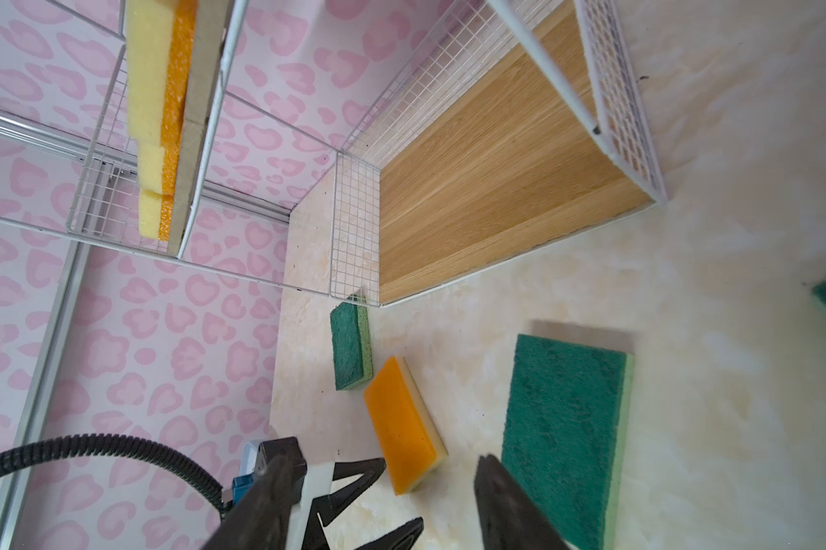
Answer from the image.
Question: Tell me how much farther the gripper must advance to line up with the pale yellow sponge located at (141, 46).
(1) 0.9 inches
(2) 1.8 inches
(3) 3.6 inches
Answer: 3

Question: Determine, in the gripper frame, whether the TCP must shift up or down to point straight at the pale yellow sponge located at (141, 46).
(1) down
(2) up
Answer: 2

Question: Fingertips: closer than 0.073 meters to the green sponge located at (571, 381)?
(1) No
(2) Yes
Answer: 1

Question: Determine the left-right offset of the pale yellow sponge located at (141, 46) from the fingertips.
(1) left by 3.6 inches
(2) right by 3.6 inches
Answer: 1

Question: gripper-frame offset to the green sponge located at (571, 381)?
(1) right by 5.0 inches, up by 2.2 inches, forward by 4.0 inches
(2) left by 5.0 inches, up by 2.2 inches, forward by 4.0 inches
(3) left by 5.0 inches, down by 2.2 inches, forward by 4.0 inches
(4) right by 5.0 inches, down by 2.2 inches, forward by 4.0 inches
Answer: 4

